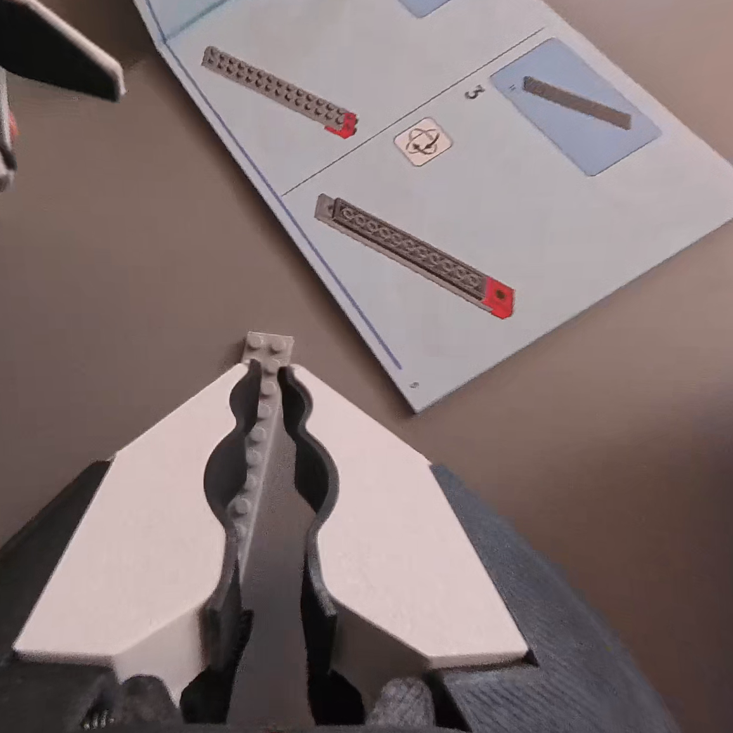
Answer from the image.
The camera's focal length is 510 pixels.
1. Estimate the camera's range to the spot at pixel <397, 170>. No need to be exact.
20 cm
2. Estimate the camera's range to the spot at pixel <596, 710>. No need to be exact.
6 cm
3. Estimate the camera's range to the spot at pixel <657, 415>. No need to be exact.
17 cm
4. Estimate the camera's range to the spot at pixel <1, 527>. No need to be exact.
16 cm
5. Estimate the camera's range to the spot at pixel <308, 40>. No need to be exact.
22 cm
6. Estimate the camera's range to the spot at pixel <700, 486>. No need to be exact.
16 cm
